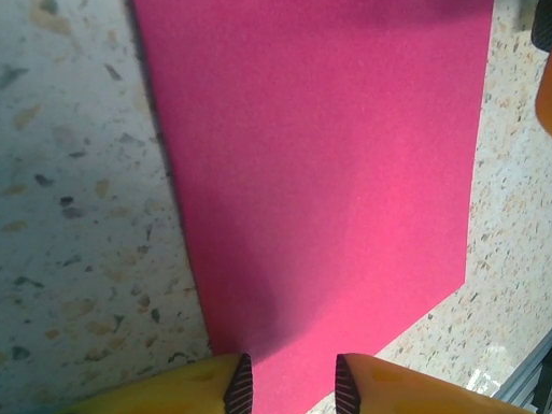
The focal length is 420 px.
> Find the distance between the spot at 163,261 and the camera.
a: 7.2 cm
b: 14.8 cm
a
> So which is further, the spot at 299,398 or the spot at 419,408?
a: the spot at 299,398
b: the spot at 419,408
a
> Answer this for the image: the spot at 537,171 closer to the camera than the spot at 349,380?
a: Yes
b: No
b
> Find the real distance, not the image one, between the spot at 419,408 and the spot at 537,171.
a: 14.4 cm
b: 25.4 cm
a
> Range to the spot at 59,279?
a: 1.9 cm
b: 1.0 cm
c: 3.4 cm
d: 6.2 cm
d
